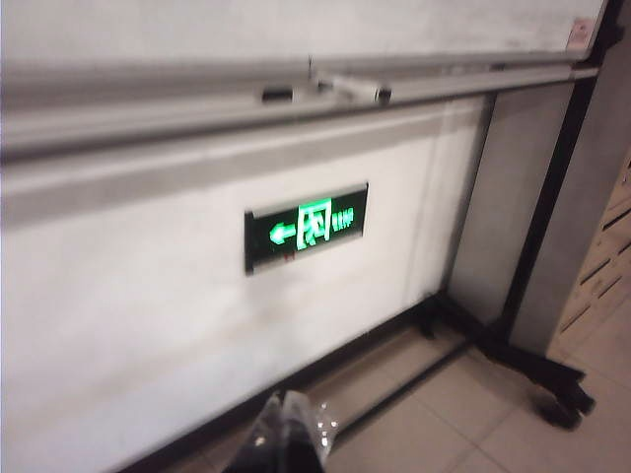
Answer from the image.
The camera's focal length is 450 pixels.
Q: camera to point x=462, y=130 distance pls
Answer in m. Roughly is fine. Format: JSON
A: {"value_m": 1.3}
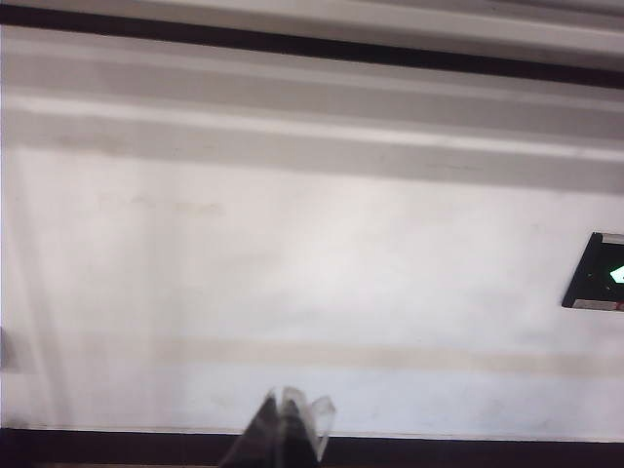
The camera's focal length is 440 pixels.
Q: camera to point x=576, y=17 distance pls
Answer in m. Roughly is fine. Format: JSON
A: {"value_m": 0.3}
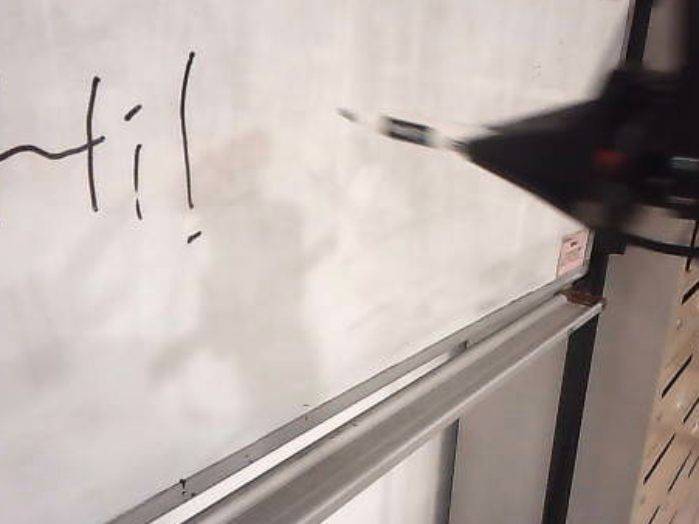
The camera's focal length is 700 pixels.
Q: camera to point x=554, y=158 distance pls
Answer in m. Roughly is fine. Format: JSON
A: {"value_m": 0.3}
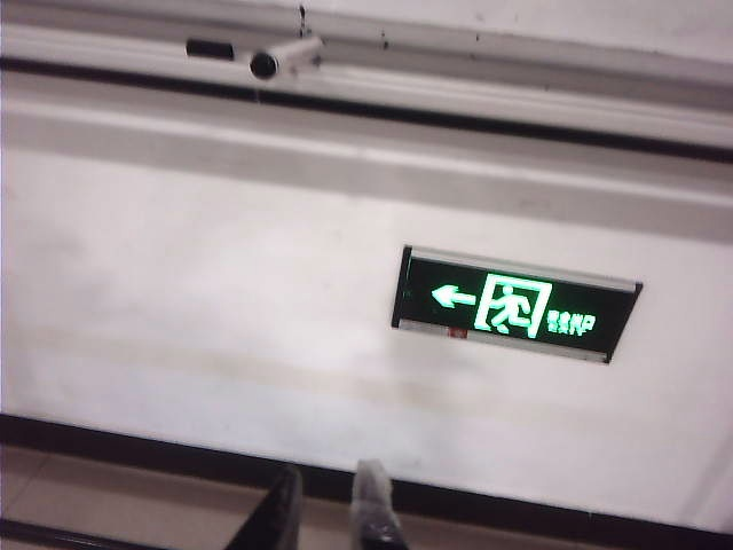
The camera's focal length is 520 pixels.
Q: camera to point x=70, y=344 distance pls
Answer in m. Roughly is fine. Format: JSON
A: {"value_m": 1.0}
